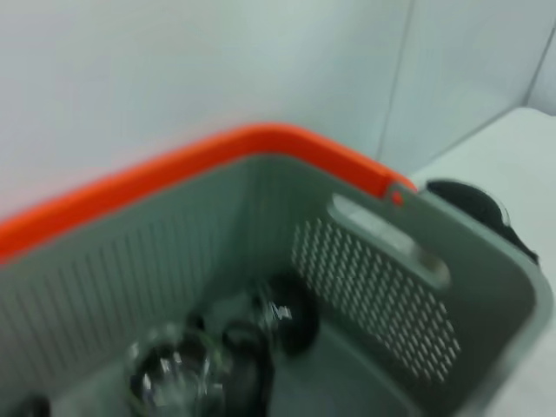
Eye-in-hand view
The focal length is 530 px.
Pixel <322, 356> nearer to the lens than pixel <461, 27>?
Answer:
Yes
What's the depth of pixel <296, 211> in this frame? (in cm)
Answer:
45.2
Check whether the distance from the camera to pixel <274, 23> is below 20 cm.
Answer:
No
